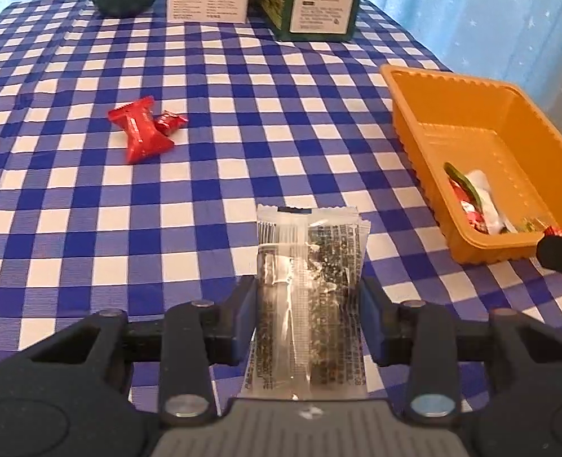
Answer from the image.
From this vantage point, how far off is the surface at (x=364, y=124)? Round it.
approx. 19 inches
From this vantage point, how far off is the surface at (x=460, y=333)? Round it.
approx. 4 inches
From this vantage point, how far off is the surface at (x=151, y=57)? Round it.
approx. 21 inches
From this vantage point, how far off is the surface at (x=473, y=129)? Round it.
approx. 20 inches
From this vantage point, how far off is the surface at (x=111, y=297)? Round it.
approx. 12 inches
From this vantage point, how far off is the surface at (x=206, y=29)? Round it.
approx. 23 inches
